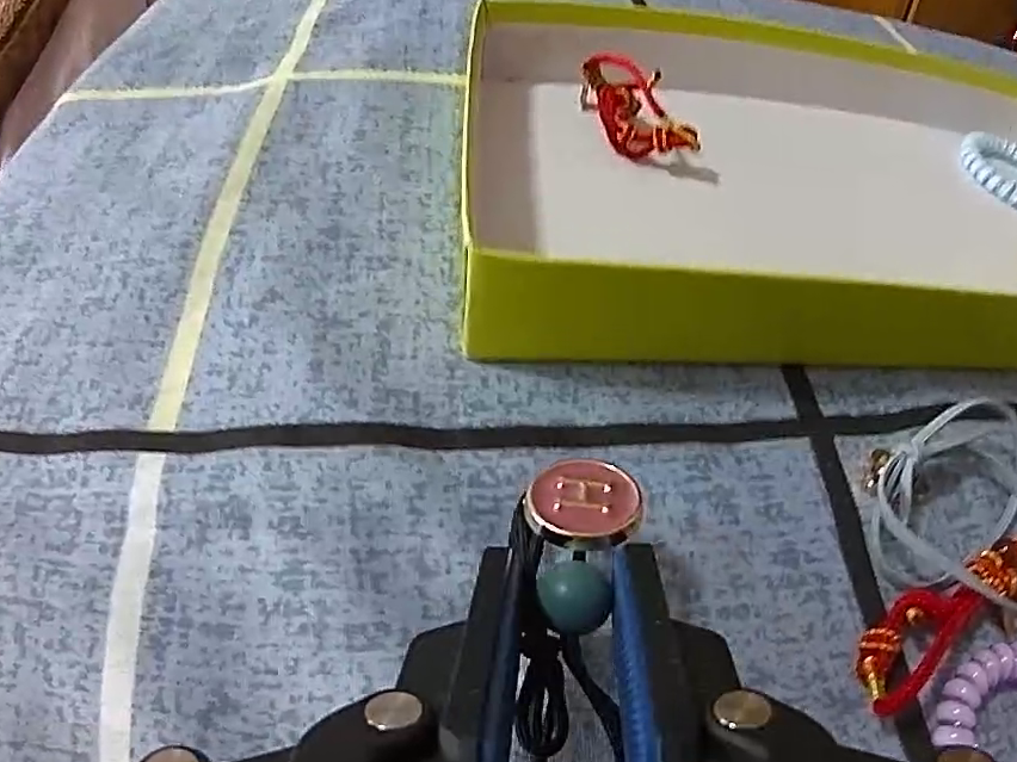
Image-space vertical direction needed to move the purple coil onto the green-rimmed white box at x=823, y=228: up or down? up
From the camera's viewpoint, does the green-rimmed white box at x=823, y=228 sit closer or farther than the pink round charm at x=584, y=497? farther
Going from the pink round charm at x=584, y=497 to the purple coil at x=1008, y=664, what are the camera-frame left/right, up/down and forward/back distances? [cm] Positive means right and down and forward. [+9.1, +4.0, +0.1]
